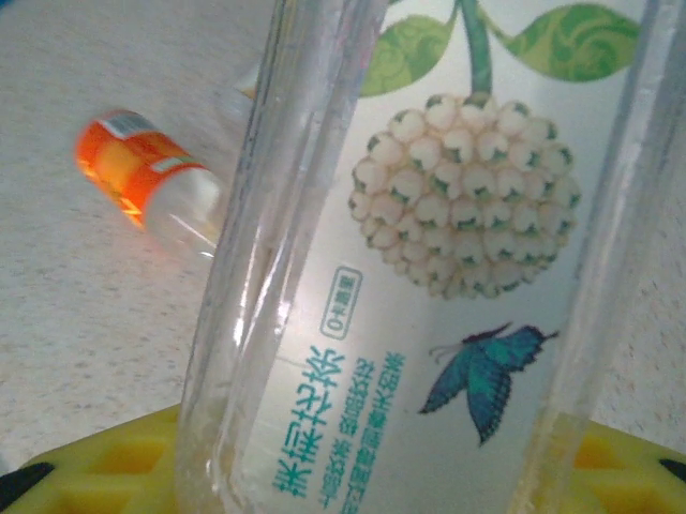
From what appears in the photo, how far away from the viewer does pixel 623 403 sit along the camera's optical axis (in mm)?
212

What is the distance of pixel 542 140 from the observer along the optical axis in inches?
1.76

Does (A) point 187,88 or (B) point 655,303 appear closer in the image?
(B) point 655,303

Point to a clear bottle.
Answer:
(429, 268)

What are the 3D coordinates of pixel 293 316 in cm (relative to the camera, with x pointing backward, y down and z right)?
(-4.8, 0.6, -0.6)

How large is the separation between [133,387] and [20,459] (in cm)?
8.1

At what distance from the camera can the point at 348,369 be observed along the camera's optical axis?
4.7 centimetres

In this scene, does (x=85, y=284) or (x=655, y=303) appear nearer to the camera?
(x=655, y=303)

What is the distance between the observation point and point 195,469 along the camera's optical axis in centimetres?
6.0

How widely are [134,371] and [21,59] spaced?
36.4 cm

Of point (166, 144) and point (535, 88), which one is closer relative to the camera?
point (535, 88)

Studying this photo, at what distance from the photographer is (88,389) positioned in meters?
0.267

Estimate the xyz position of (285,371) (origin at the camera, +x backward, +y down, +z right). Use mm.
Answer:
(-48, 13, -7)

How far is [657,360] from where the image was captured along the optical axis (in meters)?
0.216

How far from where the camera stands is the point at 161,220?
0.829ft

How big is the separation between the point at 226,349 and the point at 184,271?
0.253 metres

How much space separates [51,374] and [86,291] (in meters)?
0.058

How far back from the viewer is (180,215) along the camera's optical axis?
9.99 inches
